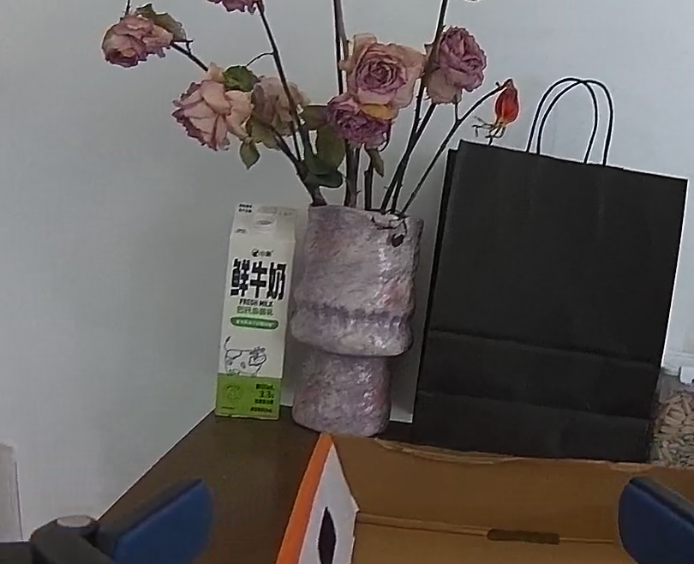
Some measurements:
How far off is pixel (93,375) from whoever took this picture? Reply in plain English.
The depth is 830 mm.
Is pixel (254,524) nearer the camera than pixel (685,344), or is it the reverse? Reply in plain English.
Pixel (254,524), I think.
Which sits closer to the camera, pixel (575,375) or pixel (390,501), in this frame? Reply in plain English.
The nearer one is pixel (390,501).
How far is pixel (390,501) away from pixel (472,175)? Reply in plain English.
Approximately 349 mm.
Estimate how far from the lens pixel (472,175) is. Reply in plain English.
Roughly 655 mm from the viewpoint.
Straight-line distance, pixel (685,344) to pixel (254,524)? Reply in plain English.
It comes to 579 mm.
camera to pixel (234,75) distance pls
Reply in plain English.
Somewhere near 615 mm.
